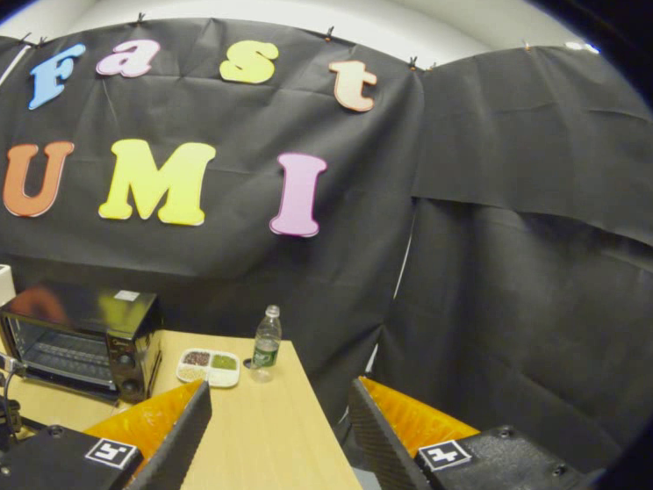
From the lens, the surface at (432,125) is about 900 mm away.
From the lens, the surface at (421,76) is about 955 mm away.
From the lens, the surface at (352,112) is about 872 mm away.
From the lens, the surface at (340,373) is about 995 mm away.
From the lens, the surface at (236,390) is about 540 mm away.
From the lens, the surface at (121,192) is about 665 mm away.
